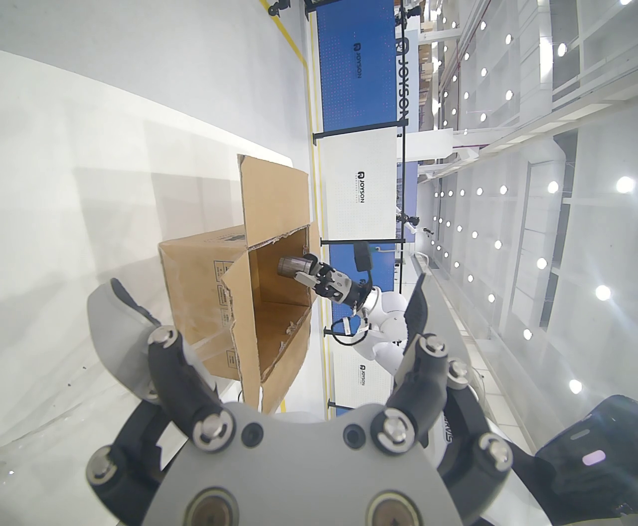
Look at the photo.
**Question:** From this vantage point, how far off is the held bearing @ 292,266?
A: 0.52 meters
B: 0.81 meters
**Answer:** A: 0.52 meters

**Question:** What depth would a depth sensor at the camera report for the box @ 200,278?
A: 0.36 meters
B: 0.53 meters
**Answer:** A: 0.36 meters

**Question:** Figure out whether the spot at 279,365 or the spot at 535,196 is nearer the camera.
A: the spot at 535,196
B: the spot at 279,365
**Answer:** B: the spot at 279,365

